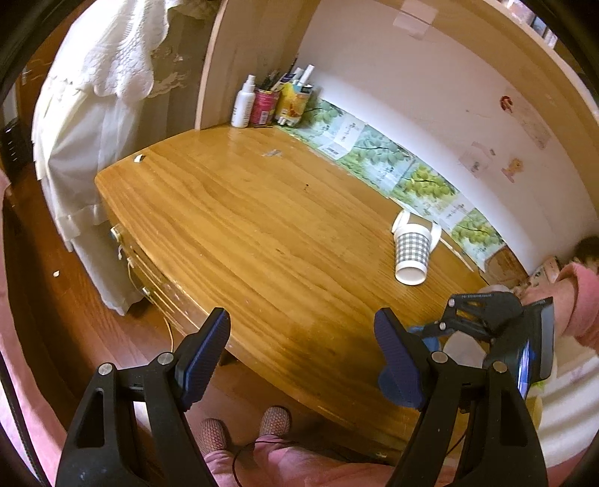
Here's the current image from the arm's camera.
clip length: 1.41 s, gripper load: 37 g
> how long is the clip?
the clip is 1.41 s long.
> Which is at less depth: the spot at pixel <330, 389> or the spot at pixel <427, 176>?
The spot at pixel <330, 389>.
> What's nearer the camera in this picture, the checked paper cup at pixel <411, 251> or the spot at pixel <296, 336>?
The spot at pixel <296, 336>.
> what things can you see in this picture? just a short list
desk, checked cup, white bottle, pen holders, slippers, grippers
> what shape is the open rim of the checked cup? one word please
round
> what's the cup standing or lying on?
a wooden desk
